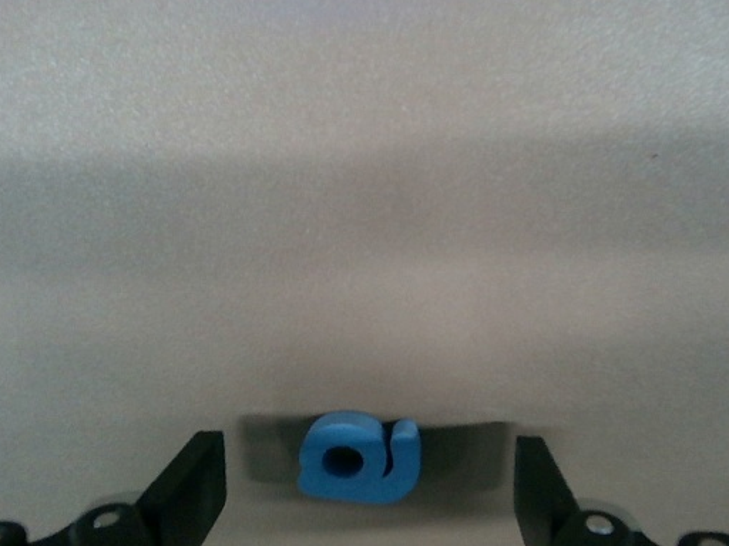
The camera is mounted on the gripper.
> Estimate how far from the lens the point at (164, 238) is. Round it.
15 cm
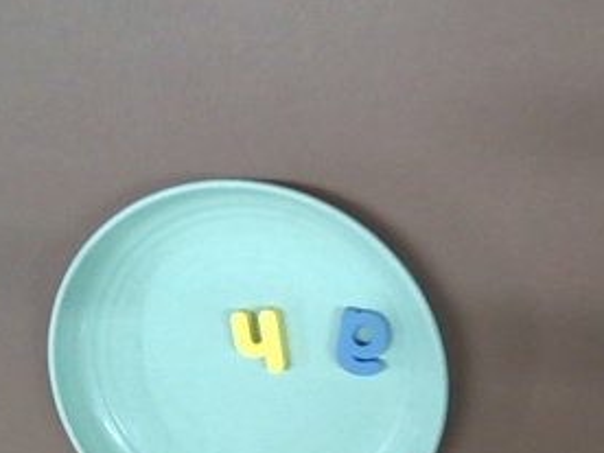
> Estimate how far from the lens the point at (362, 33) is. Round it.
40 cm
